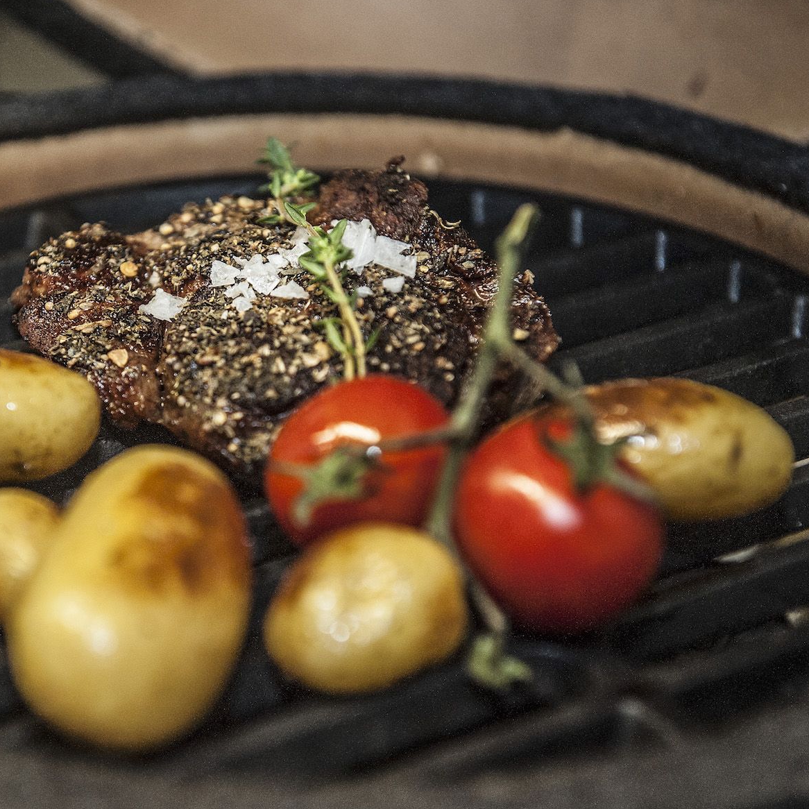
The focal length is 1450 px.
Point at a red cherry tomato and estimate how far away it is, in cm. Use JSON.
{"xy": [552, 532], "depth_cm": 27.3}
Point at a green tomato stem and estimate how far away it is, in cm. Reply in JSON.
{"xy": [461, 443], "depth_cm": 28.3}
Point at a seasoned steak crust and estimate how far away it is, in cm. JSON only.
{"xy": [275, 335], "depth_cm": 33.7}
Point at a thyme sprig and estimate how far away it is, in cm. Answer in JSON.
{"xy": [318, 257], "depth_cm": 33.6}
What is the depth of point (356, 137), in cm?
47.7
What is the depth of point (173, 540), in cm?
26.6
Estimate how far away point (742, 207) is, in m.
0.423
